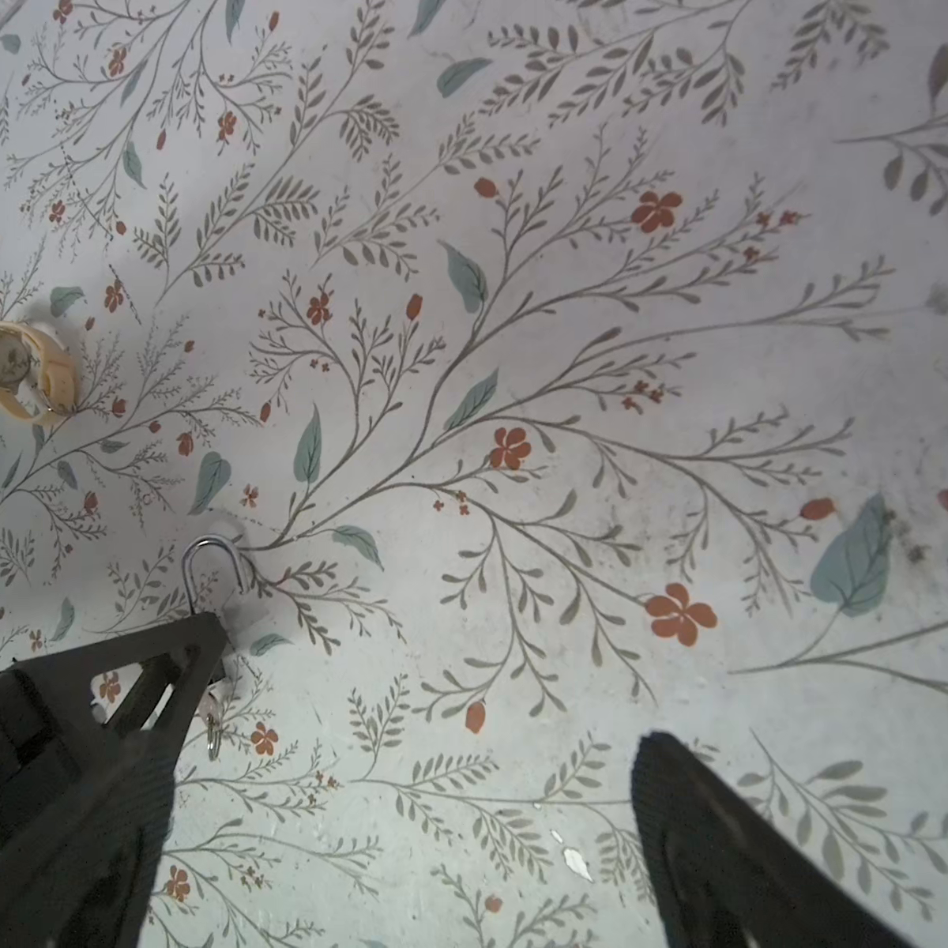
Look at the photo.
Once the picture is rotated 180 degrees, which would have the smaller top-origin y pixel value, the small silver key at pixel (212, 733) or the cream watch at pixel (20, 374)? Answer: the small silver key
Of the small silver key at pixel (212, 733) or the cream watch at pixel (20, 374), which would a left-moving sweep hit last? Answer: the cream watch
Suppose a check flags an error unless the small silver key at pixel (212, 733) sits right of the gripper from the camera's view. Would the check pass? Answer: no
Mirror the photo across its vertical centre line. From the shackle at pixel (212, 566), which way is the cream watch at pixel (20, 374) now, left or right? Answer: right
Measuring distance in pixels from the image's bottom edge, which of the cream watch at pixel (20, 374) or the shackle at pixel (212, 566) is farther? Answer: the cream watch
